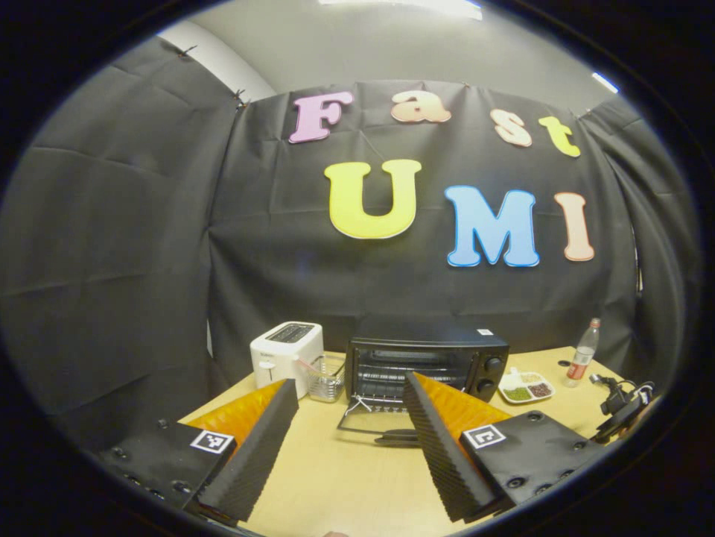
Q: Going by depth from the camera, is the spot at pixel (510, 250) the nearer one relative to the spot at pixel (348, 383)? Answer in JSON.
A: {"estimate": false}
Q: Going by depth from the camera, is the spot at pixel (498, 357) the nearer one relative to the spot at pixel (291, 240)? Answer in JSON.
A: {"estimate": true}
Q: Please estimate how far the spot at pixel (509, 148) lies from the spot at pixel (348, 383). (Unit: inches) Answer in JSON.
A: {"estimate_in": 43.7}
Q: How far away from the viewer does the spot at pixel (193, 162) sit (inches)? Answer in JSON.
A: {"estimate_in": 27.1}
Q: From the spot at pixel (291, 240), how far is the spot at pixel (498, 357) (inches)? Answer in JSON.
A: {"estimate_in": 30.2}
